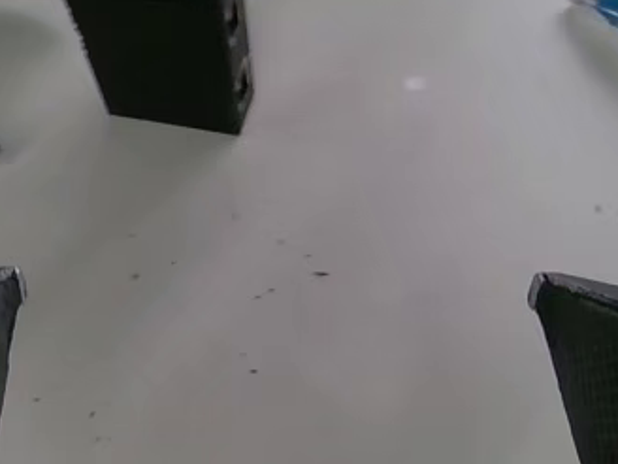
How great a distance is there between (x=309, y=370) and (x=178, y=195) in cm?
6.7

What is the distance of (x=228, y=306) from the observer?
0.627 ft

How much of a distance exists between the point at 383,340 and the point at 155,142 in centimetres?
9.5

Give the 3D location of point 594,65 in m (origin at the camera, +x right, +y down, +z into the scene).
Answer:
(0.083, -0.049, 0.229)

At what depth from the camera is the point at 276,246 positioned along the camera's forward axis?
0.201 m

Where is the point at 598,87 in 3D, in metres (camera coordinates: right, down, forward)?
(0.082, -0.041, 0.225)

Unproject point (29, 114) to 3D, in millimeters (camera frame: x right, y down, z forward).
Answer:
(-87, -37, 225)

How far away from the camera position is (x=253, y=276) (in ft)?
0.643

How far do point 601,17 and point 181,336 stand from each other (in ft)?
0.530

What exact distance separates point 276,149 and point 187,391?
0.078 metres

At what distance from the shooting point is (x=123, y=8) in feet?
0.643

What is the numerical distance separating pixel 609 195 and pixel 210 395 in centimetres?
11.7

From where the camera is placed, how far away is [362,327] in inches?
7.28

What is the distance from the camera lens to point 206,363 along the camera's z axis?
7.18 inches

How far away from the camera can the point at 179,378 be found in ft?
0.591

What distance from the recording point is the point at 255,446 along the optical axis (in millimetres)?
170

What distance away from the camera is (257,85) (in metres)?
0.234
